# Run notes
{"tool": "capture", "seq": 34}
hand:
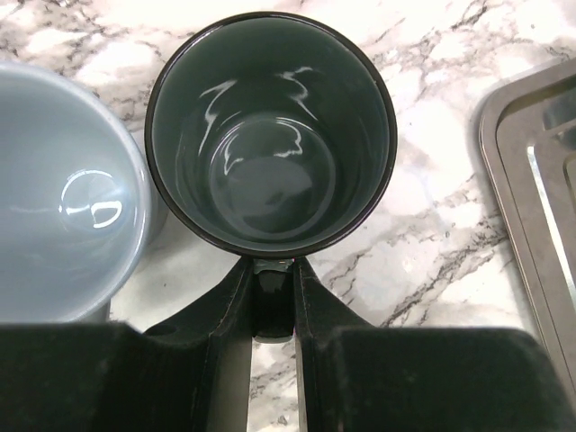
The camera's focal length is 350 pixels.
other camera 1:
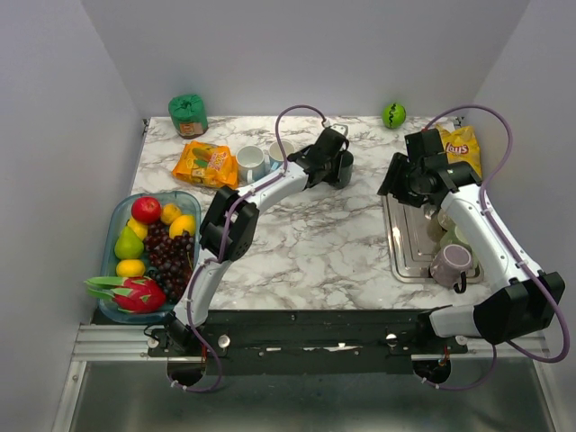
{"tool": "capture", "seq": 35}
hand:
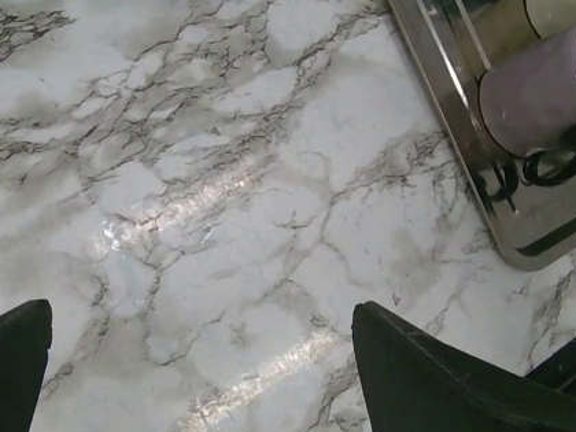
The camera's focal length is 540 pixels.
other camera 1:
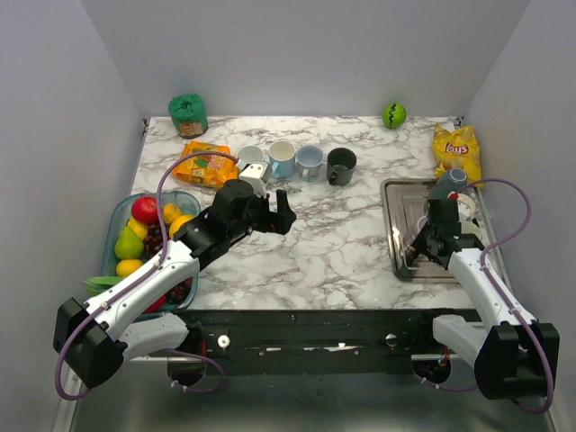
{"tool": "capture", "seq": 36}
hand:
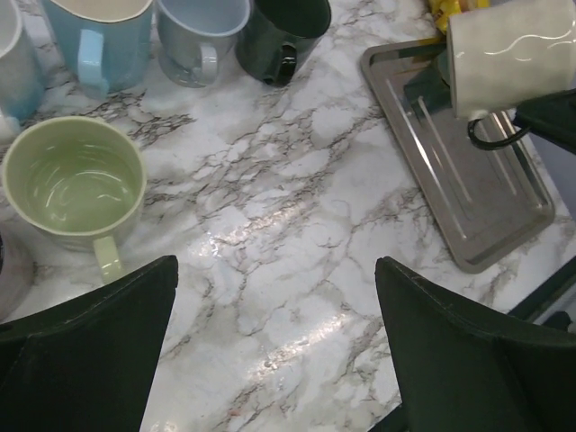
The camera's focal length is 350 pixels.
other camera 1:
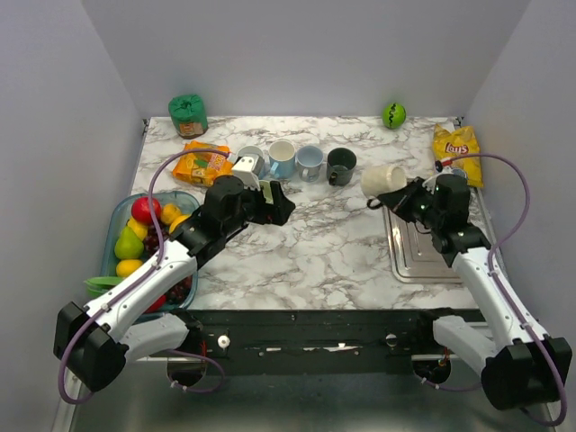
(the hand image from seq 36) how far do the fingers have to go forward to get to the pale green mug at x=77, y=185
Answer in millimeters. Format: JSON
{"result_mm": 146}
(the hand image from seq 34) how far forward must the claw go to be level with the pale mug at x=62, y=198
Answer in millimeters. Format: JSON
{"result_mm": 43}
